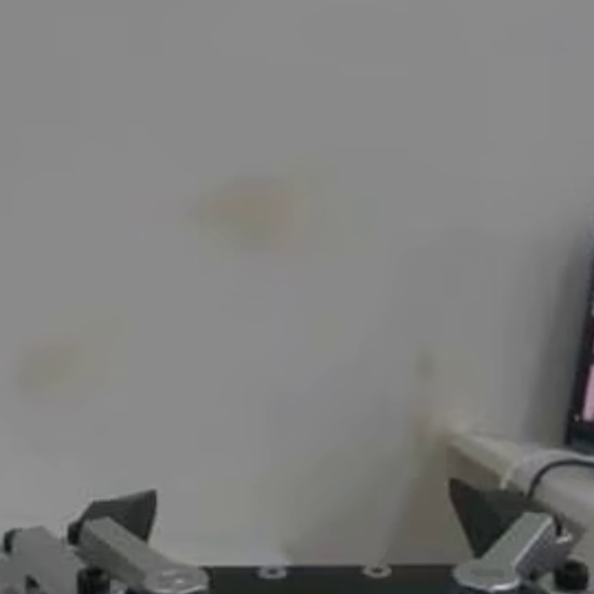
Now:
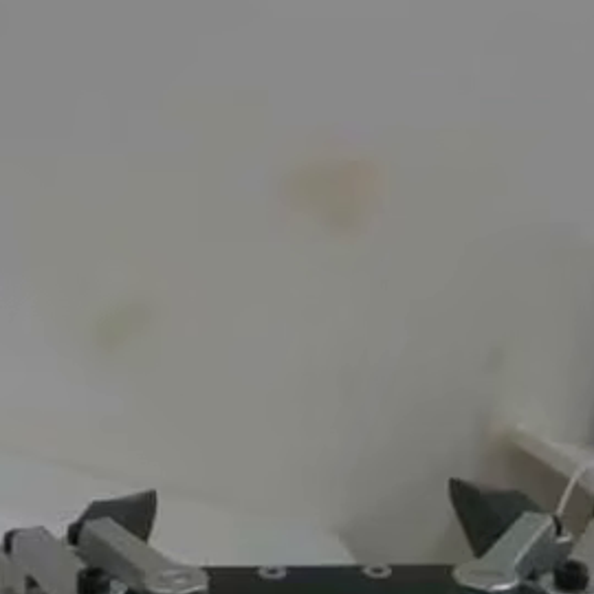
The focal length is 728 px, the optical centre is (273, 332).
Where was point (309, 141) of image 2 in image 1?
[216, 164]
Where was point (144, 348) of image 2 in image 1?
[67, 390]
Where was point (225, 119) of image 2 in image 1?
[128, 150]
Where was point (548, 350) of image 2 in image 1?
[477, 349]
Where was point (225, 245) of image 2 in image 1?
[141, 276]
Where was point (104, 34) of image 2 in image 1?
out of view
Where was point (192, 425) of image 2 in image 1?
[125, 462]
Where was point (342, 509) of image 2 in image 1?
[287, 529]
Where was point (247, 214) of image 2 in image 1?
[160, 243]
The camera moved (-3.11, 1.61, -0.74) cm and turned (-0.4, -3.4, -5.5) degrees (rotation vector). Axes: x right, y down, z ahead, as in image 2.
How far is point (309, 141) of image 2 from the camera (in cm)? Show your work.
Match in image 1: (216, 164)
Lens distortion: small
With the camera's turn undone = (216, 164) rotated by (0.4, 3.4, 5.5) degrees = (276, 156)
Shift in x = 276 - 309 = -33 px
Pixels from centre = 276 - 273 = 3 px
Depth = (focal length * move right - pixels from centre * move ahead) / shift = (728 * (-3.11) - 3 * (-0.74)) / (-33) = (-2264.08 - (-2.22)) / (-33) = -2261.86 / (-33) = 68.5 cm
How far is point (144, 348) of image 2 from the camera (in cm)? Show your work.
Match in image 1: (67, 390)
Lens distortion: small
With the camera's turn undone = (67, 390) rotated by (0.4, 3.4, 5.5) degrees = (109, 366)
Shift in x = 109 - 144 = -35 px
Pixels from centre = 109 - 273 = -164 px
Depth = (focal length * move right - pixels from centre * move ahead) / shift = (728 * (-3.11) - (-164) * (-0.74)) / (-35) = (-2264.08 - 121.36) / (-35) = -2385.44 / (-35) = 68.2 cm
